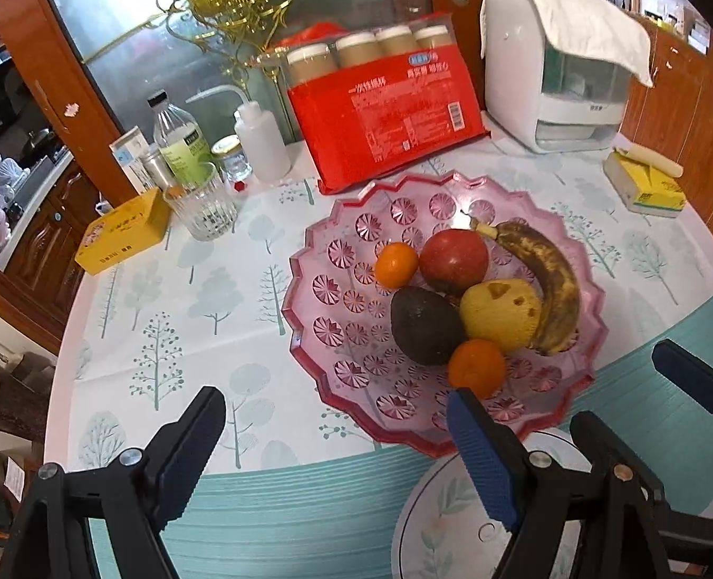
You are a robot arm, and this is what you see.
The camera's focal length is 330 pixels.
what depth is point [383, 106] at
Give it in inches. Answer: 14.5
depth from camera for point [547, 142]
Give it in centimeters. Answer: 43.2
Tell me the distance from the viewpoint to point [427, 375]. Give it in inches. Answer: 10.5
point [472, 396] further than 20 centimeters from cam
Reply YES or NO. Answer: NO.
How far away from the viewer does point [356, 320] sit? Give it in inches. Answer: 11.6
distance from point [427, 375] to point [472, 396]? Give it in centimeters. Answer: 16.6
